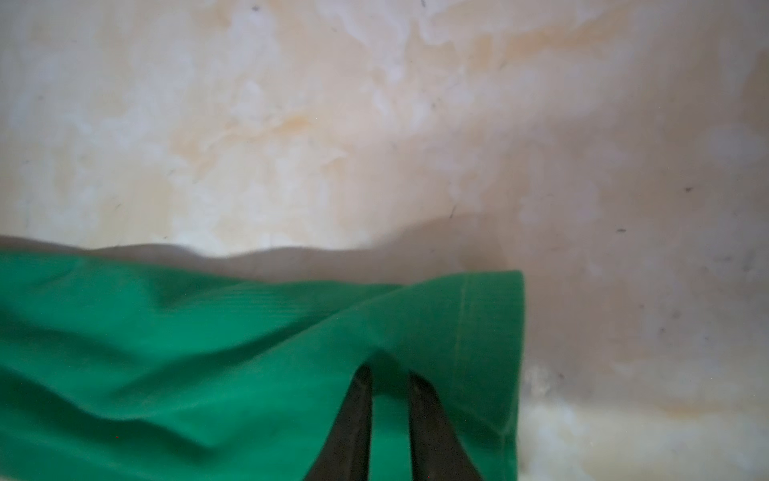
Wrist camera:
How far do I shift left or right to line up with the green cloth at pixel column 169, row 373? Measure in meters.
About 0.10 meters left, I think.
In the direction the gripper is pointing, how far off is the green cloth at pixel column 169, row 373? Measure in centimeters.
Close to 2 centimeters.
